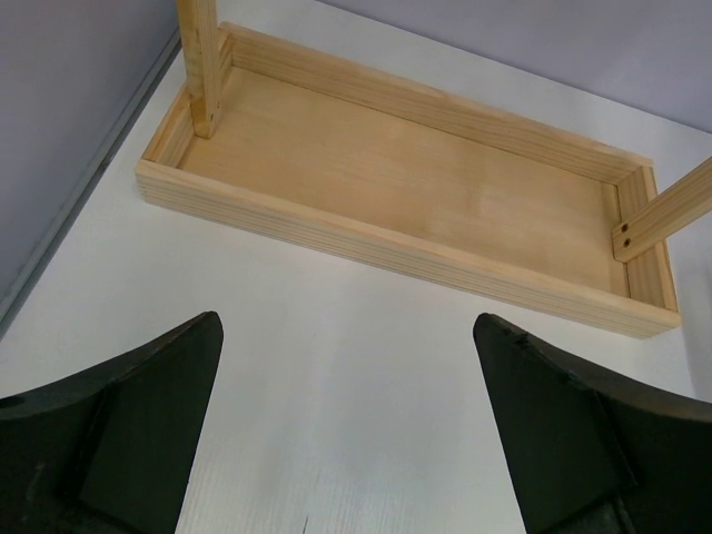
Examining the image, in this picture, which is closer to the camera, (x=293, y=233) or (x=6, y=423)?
(x=6, y=423)

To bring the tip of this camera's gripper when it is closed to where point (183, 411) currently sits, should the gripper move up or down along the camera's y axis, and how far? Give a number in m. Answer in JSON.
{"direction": "down", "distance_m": 0.019}

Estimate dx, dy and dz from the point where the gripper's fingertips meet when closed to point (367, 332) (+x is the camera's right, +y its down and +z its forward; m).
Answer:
(0.012, 0.041, 0.277)

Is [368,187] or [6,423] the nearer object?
[6,423]

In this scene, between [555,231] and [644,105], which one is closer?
[555,231]

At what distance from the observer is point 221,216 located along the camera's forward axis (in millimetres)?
431

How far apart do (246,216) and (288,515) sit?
26.7 centimetres

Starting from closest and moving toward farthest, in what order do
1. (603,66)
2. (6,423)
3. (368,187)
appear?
1. (6,423)
2. (368,187)
3. (603,66)

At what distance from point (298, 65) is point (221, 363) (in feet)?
1.183

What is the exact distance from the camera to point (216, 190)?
0.402 m

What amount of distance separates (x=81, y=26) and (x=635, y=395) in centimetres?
51.9

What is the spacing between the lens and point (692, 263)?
565 mm

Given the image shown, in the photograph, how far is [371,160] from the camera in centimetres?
51.7

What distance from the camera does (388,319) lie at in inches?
17.21

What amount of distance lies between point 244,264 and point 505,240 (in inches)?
11.72

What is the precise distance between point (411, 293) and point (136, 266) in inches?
10.65

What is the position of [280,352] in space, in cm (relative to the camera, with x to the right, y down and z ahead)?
(-7.1, 7.5, 40.0)

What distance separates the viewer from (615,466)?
73mm

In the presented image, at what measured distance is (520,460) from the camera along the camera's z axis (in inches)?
4.52

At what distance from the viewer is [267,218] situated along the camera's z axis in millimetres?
420

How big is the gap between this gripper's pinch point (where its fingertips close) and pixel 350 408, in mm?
264

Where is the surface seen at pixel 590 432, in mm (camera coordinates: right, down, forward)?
(44, 30, 81)

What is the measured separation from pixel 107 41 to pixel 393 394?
0.464m

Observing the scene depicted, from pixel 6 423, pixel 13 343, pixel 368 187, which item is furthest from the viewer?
pixel 368 187

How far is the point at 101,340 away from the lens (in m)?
0.372

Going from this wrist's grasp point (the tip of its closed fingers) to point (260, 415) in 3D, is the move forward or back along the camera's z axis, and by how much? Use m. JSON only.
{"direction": "forward", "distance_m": 0.224}

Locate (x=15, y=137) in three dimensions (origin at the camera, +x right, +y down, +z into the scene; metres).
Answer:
(-0.291, -0.113, 0.364)
